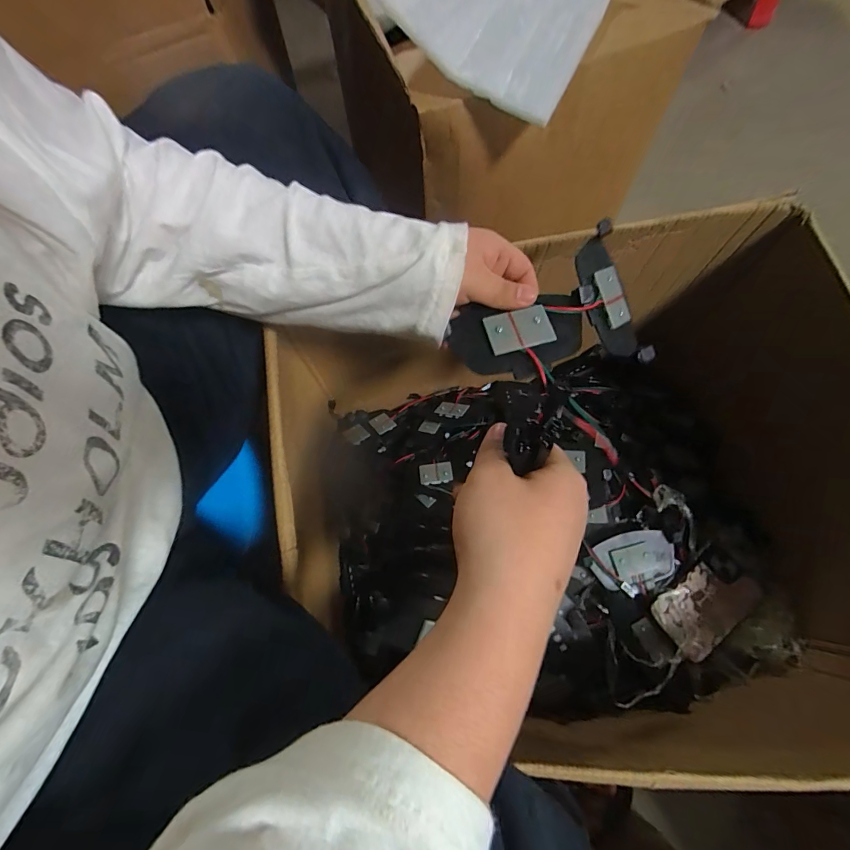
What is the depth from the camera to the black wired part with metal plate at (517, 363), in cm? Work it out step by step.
Edge pixels: (447, 346), (582, 330)
Physical size across the line of sight ≈ 9.9 cm
Size in the image = √((582 - 447)² + (346 - 330)²) = 136 px
Focal length ≈ 410 px
Distance = focal length · physical size / size in the image = 410 · 9.9 / 136 = 29.8 cm
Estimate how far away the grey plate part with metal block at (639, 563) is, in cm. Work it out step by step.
Edge pixels: (590, 563), (679, 563)
Physical size across the line of sight ≈ 10.7 cm
Size in the image = 679 - 590 = 89 px
Distance = focal length · physical size / size in the image = 410 · 10.7 / 89 = 49.3 cm
